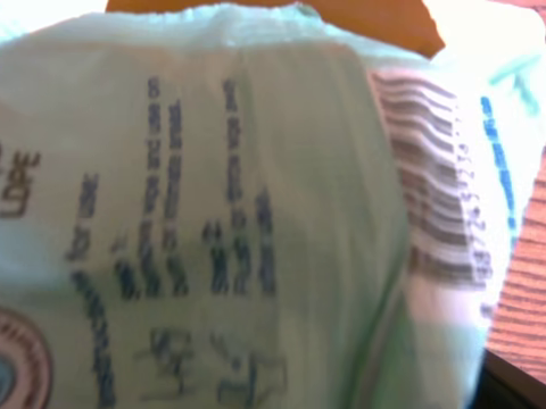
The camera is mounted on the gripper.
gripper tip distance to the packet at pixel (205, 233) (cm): 4.1
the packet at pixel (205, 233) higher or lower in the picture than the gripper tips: higher
